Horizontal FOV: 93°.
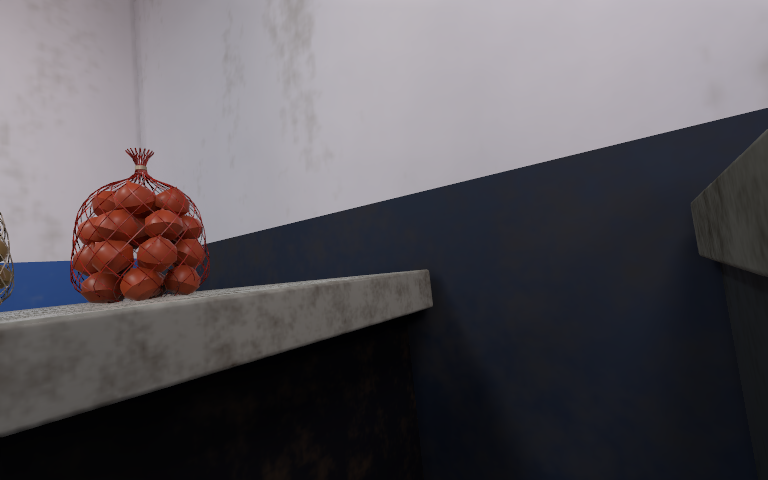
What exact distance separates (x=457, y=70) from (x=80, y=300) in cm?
162.2

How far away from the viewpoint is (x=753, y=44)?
0.494 m

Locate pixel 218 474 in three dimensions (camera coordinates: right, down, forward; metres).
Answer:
(-0.198, 0.280, 0.435)

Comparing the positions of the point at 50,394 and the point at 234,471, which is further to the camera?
the point at 234,471

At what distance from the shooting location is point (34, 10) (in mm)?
1440

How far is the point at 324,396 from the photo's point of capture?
58.2 centimetres

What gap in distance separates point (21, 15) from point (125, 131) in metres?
0.503

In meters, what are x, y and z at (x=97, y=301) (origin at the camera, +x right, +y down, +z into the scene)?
(-0.455, 0.098, 0.579)

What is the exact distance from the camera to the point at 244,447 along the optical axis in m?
0.465

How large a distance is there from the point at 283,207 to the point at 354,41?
0.489 m

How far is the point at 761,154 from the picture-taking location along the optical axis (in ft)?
0.607

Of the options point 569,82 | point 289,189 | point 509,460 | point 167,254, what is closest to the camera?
point 167,254

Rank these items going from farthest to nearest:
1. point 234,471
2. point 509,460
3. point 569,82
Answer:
point 509,460 → point 569,82 → point 234,471

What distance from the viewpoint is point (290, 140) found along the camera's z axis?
1062 mm

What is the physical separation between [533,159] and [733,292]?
0.341 m

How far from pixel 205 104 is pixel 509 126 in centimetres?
114.8

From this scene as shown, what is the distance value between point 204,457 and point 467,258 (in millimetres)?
536

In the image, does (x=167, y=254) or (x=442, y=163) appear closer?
(x=167, y=254)

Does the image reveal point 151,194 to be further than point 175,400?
Yes

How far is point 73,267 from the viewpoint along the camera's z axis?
0.568m

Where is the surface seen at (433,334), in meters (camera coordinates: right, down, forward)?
(0.106, 0.203, 0.783)

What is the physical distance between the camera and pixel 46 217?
4.553 feet

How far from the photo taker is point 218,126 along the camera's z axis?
1293 mm
